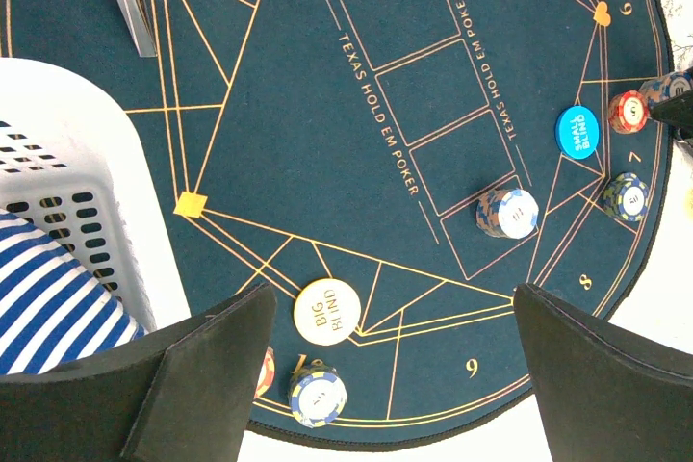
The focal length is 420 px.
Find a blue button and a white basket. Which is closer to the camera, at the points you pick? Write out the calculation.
Blue button: pixel (577, 124), depth ~ 39.4 cm
White basket: pixel (72, 185), depth ~ 24.5 cm
Depths: 24.5 < 39.4
Closer to the camera: white basket
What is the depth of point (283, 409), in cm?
30.9
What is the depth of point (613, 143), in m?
0.420
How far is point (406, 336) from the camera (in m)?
0.344
